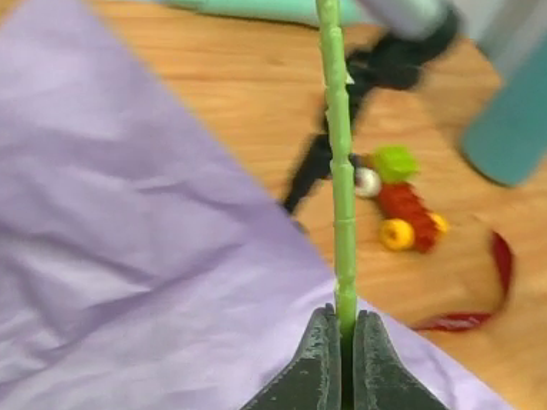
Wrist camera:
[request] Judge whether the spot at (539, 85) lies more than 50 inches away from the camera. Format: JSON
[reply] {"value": false}
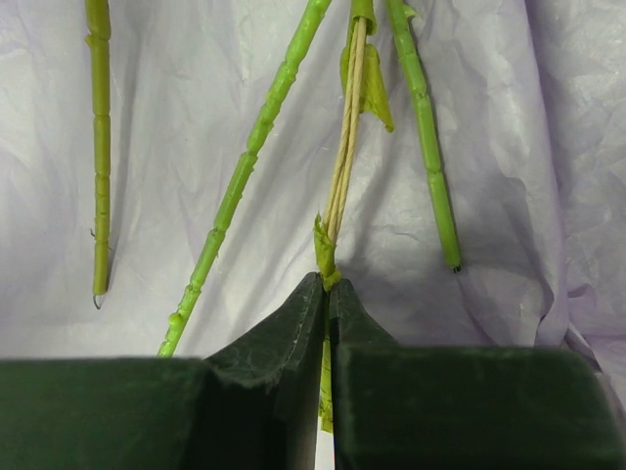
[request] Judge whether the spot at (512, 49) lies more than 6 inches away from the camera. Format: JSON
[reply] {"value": false}
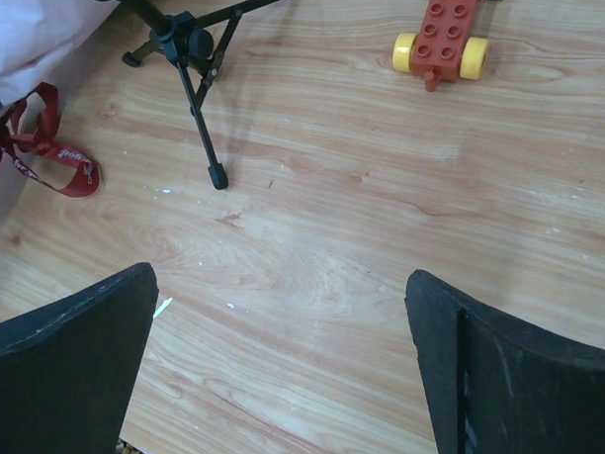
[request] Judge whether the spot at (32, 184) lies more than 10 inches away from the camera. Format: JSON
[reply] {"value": true}
